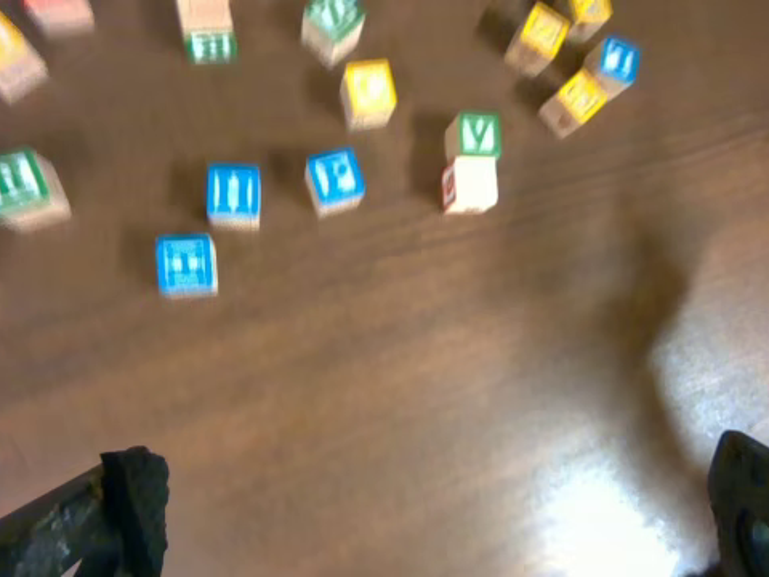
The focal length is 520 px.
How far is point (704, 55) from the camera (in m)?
0.47
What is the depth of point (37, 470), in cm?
30.1
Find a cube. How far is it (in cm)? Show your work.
Pixel: (16, 177)
Edge pixels: (8, 152), (34, 228)
Apparent size = √((34 - 8)² + (228 - 152)²) = 80 px
Real size ≈ 4.6 cm
Depth = focal length · real size / apparent size = 520 · 4.6 / 80 = 29.9 cm
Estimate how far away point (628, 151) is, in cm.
43.3
